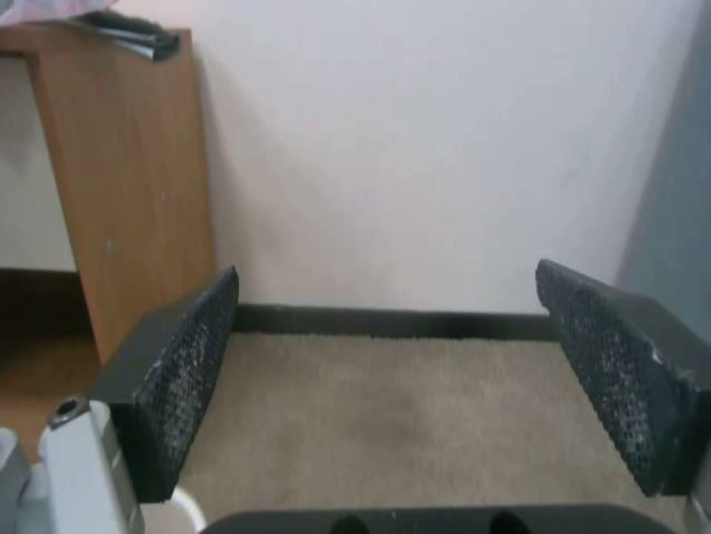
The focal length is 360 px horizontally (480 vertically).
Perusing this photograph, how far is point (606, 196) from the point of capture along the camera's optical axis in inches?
27.64

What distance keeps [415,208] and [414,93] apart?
16.1 cm

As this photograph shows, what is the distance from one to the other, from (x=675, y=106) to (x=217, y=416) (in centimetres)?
90.7

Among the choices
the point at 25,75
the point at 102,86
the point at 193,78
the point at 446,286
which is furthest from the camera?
the point at 446,286

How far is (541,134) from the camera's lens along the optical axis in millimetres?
655

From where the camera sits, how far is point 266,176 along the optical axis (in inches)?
26.05

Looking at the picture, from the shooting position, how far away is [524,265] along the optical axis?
749 mm

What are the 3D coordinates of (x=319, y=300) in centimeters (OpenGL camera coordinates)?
(-7.8, -5.6, -75.7)

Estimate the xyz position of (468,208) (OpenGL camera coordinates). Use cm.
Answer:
(21.9, 8.2, -70.0)

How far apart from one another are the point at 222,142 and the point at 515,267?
60.7 cm

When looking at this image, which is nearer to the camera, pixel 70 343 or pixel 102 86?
pixel 102 86

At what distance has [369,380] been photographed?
68.8 cm

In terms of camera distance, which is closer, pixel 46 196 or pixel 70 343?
pixel 46 196

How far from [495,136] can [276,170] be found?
0.402 metres

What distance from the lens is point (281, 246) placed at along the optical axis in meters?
0.712

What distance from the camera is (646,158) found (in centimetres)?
67.6

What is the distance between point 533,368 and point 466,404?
190 millimetres

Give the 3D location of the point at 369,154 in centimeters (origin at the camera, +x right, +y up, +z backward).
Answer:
(2.3, 15.1, -65.5)

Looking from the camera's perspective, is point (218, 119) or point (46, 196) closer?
point (46, 196)

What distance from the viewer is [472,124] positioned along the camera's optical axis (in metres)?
0.644

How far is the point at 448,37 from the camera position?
0.594m

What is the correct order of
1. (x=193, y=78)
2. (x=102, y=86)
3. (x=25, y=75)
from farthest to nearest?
(x=193, y=78), (x=102, y=86), (x=25, y=75)

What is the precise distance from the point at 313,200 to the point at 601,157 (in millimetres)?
550
